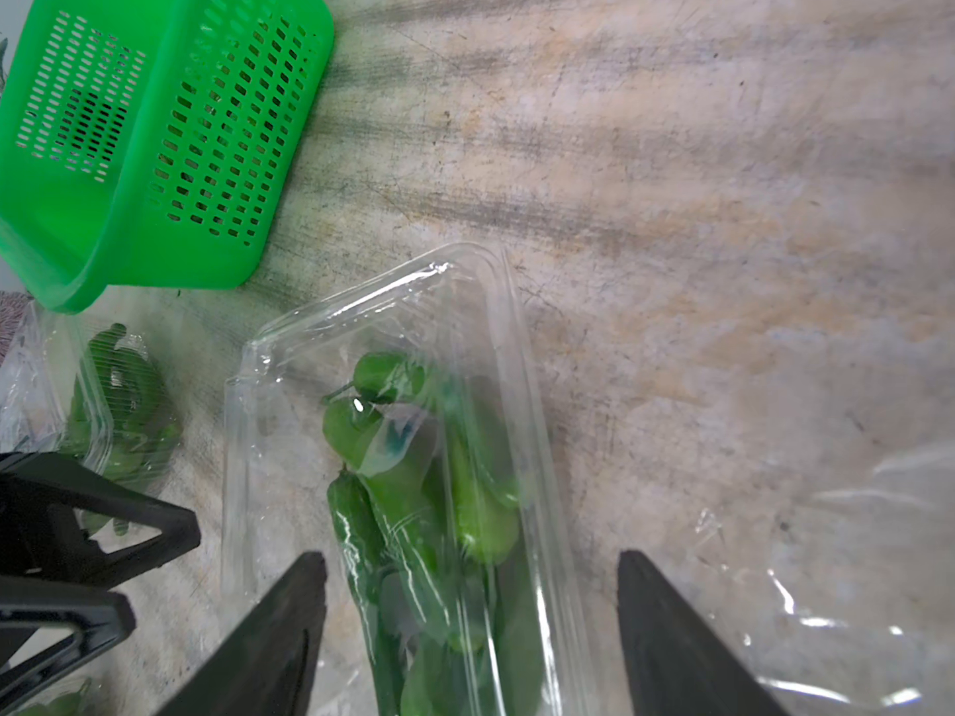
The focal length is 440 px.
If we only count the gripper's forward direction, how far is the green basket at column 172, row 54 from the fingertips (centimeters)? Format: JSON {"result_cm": 18.7}
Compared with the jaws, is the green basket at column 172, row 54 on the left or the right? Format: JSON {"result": "left"}
